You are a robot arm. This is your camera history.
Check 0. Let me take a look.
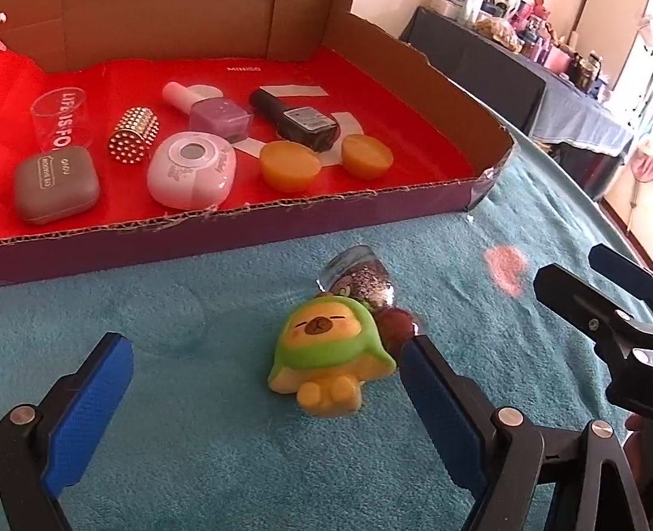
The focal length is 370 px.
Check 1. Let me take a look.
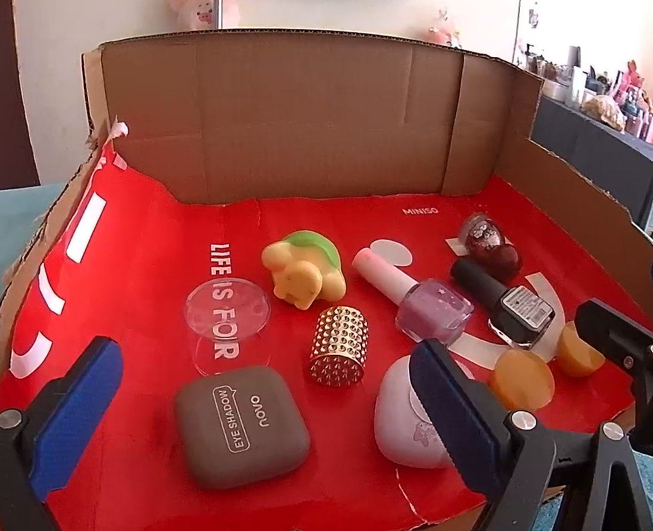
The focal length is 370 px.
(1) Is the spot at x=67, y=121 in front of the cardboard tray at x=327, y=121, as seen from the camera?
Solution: no
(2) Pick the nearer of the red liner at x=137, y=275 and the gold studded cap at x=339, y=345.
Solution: The closer one is the gold studded cap.
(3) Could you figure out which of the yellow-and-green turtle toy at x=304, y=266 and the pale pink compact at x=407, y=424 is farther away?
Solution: That's the yellow-and-green turtle toy.
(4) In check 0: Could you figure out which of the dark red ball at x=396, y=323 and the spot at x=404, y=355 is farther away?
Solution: I think the dark red ball at x=396, y=323.
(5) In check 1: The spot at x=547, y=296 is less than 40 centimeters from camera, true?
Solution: yes
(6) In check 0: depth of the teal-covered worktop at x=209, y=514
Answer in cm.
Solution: That's 10 centimeters.
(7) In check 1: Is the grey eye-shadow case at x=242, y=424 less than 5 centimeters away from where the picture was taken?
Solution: no
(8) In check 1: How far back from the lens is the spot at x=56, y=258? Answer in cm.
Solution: Roughly 14 centimeters.
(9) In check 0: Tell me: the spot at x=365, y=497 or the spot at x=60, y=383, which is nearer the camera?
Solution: I'd say the spot at x=60, y=383.
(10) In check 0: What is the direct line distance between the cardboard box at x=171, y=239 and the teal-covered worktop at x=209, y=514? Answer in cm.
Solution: Just about 11 centimeters.
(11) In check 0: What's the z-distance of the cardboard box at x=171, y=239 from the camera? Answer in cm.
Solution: I'd estimate 14 centimeters.
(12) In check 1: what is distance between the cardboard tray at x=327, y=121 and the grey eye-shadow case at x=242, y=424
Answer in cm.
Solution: That's roughly 22 centimeters.
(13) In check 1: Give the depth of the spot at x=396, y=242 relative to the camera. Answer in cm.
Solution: Approximately 27 centimeters.
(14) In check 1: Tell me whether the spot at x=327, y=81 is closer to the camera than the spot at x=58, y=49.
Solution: yes
